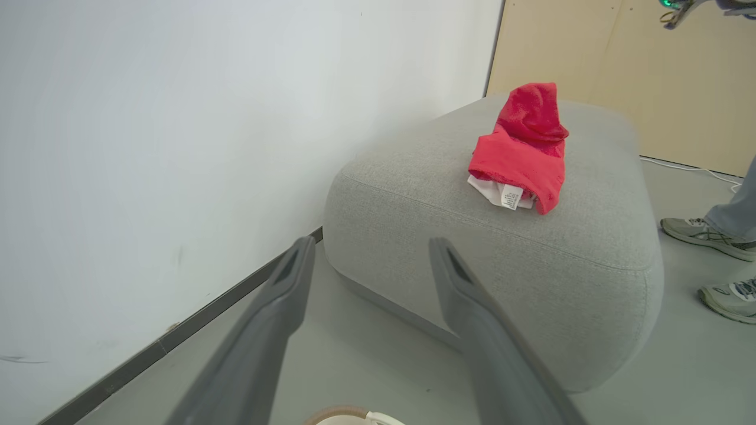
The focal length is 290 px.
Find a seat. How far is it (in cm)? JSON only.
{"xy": [531, 266], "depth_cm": 36.9}
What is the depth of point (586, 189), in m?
0.43
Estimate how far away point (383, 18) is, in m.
0.77
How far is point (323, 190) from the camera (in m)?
0.82
